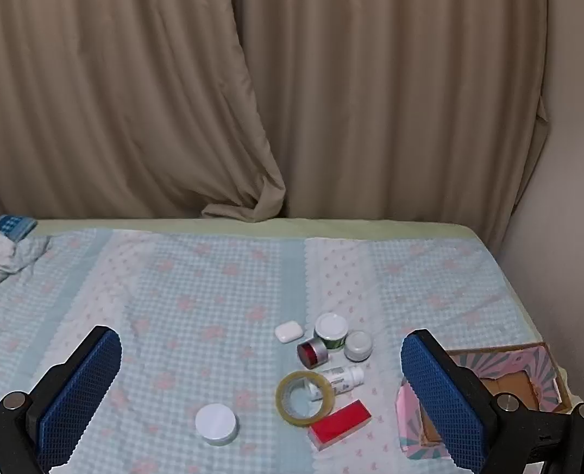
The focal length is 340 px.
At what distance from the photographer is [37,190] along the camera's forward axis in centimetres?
95.3

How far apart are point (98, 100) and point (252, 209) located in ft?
1.931

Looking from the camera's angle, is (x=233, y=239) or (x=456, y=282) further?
(x=233, y=239)

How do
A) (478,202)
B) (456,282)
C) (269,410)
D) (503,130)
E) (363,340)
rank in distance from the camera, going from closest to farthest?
(269,410), (363,340), (456,282), (503,130), (478,202)

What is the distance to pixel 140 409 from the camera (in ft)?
1.671

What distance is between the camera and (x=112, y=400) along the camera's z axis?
51.2 centimetres

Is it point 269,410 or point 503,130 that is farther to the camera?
point 503,130

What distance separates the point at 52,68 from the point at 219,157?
609 millimetres

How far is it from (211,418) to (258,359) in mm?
164

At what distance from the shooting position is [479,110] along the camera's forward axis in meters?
0.875

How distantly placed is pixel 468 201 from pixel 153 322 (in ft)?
3.436

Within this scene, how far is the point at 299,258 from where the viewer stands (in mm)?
876

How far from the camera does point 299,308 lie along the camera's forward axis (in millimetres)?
744

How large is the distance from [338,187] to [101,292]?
76.1 cm

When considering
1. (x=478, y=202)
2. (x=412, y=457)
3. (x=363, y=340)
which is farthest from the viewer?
(x=478, y=202)

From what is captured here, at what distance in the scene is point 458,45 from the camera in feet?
2.535

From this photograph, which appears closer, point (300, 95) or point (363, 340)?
point (363, 340)

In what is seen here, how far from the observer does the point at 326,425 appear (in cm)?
49.1

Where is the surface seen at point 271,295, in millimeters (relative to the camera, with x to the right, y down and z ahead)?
(-46, 136, 774)

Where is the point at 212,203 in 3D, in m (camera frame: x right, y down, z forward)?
(-0.260, -0.110, 1.080)

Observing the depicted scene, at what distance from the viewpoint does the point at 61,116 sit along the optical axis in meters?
0.812

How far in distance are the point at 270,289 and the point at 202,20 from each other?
2.302ft

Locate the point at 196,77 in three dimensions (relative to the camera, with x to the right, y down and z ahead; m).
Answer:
(-0.243, -0.422, 0.789)
